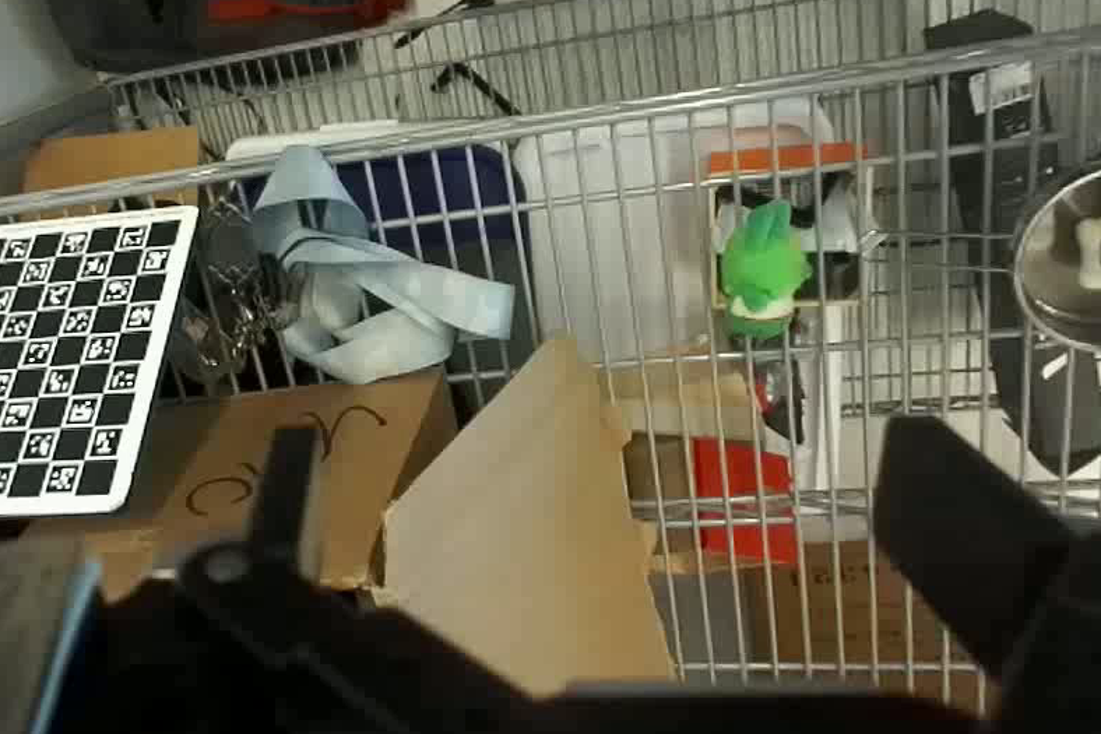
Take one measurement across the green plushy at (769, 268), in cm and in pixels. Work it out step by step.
Actual span ~ 4.8 cm
Opposite edges: (721, 278), (807, 261)
Span in pixels = sqrt((807 - 721)**2 + (278 - 261)**2) = 88 px
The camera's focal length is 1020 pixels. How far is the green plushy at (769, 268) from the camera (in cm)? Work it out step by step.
Distance = focal length * actual span / span in pixels = 1020 * 4.8 / 88 = 55.6 cm
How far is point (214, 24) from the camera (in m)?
1.221
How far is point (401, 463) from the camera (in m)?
0.566
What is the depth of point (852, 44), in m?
1.096
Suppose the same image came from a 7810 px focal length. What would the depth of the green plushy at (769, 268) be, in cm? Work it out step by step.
Distance = focal length * actual span / span in pixels = 7810 * 4.8 / 88 = 426.0 cm
